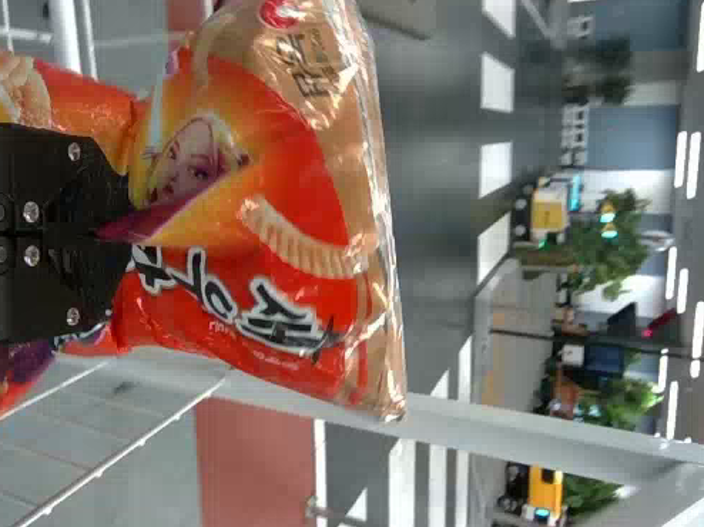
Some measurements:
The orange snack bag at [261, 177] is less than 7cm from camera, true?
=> no
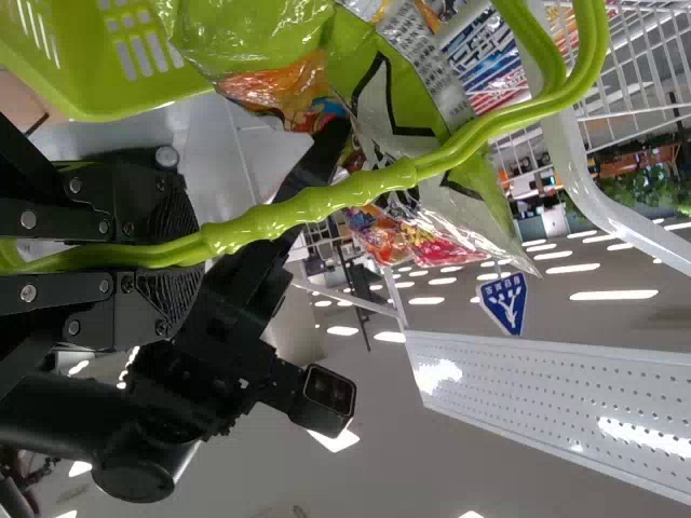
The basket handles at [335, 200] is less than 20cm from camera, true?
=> yes
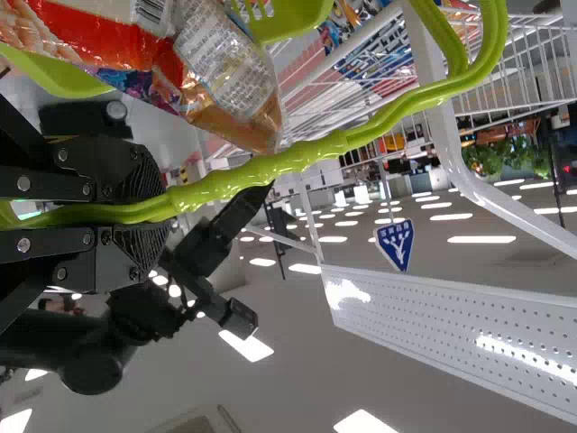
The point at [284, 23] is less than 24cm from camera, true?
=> no
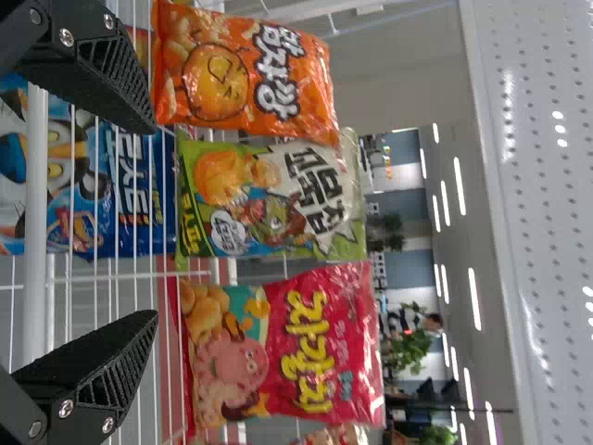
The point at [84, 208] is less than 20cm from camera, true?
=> no
